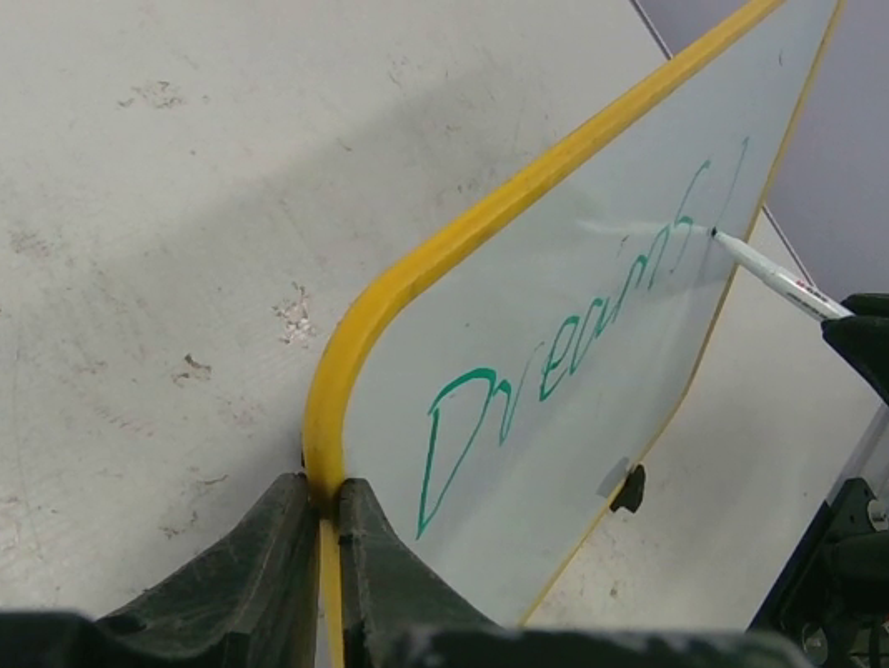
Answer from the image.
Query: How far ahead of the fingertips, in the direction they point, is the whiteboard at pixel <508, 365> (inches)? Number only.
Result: 1.8
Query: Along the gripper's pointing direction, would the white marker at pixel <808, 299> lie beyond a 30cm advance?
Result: no
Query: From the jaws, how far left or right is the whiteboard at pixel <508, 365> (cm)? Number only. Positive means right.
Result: +4.6
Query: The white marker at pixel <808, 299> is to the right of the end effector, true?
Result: yes
